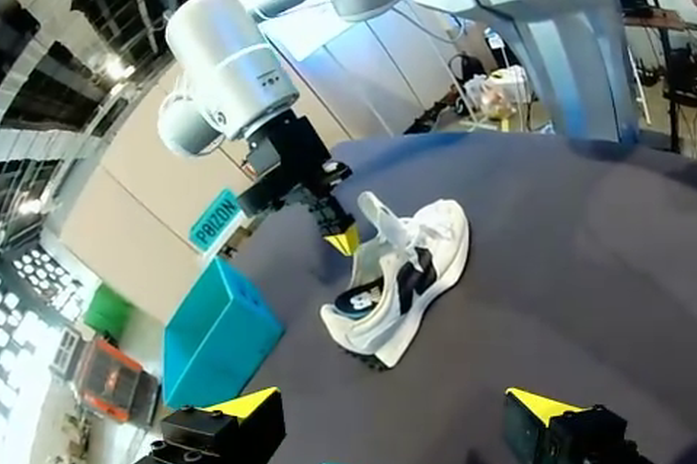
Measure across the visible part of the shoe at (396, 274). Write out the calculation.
Actual span ~ 21.7 cm
Opposite edges: (369, 355), (419, 210)
Span in the image = sqrt((419 - 369)**2 + (355 - 210)**2) = 153 px
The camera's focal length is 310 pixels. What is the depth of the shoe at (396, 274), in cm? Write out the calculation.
Distance = focal length * actual span / span in the image = 310 * 21.7 / 153 = 44.0 cm
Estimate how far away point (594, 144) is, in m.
0.451
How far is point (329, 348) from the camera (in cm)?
52.0
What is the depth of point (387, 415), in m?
0.384
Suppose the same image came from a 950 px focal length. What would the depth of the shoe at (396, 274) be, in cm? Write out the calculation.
Distance = focal length * actual span / span in the image = 950 * 21.7 / 153 = 134.7 cm
